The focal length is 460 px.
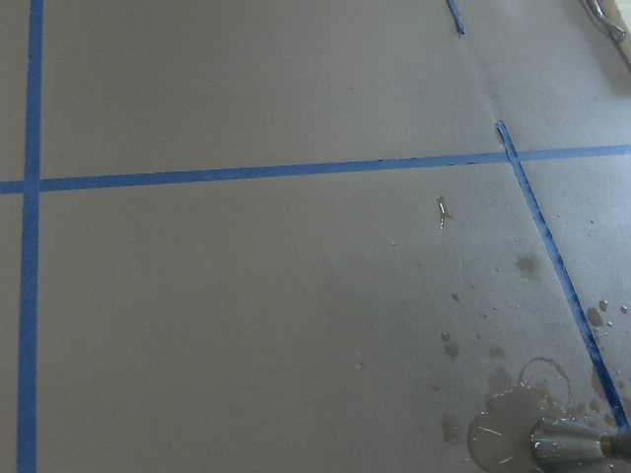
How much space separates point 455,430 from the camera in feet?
1.043

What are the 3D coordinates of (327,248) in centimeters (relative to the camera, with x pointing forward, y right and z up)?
(35.1, 0.9, -0.7)

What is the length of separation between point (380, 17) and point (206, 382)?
1.268 ft

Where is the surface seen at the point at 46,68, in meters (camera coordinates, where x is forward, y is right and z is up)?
(0.359, -0.212, 0.134)

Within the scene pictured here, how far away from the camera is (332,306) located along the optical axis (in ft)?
1.095

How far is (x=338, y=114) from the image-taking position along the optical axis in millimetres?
405

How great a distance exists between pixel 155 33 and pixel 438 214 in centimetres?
28.8

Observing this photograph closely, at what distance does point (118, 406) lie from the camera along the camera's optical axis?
27.9 centimetres

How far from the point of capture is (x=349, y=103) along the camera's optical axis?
0.413 metres

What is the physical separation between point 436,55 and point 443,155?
0.395 ft

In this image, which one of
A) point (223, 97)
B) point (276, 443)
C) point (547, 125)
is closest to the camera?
point (276, 443)

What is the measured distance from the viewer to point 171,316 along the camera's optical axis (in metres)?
0.306

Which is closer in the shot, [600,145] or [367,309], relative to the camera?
[367,309]

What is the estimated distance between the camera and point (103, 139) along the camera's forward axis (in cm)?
34.6

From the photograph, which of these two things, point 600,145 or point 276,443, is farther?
point 600,145

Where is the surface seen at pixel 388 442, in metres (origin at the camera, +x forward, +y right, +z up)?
(0.305, 0.048, -0.136)

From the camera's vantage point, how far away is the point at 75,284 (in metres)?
0.301

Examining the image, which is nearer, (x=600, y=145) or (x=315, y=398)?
(x=315, y=398)

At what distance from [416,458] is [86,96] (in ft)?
1.182

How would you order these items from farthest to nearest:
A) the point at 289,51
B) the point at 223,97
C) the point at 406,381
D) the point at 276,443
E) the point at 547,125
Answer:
the point at 547,125 → the point at 289,51 → the point at 223,97 → the point at 406,381 → the point at 276,443

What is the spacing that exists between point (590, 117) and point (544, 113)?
5.6 cm

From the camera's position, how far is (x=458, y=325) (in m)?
0.350

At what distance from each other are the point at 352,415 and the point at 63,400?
180 mm
